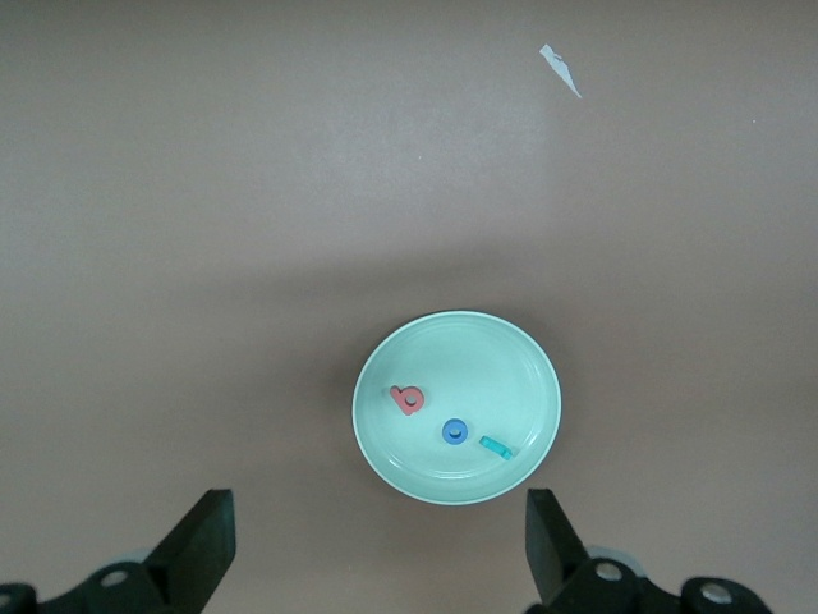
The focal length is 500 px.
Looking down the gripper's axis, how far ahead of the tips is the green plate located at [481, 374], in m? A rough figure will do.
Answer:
0.32
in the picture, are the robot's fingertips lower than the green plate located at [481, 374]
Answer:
yes
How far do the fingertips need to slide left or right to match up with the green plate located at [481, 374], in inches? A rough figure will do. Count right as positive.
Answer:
3
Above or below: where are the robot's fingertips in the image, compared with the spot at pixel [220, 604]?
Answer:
above
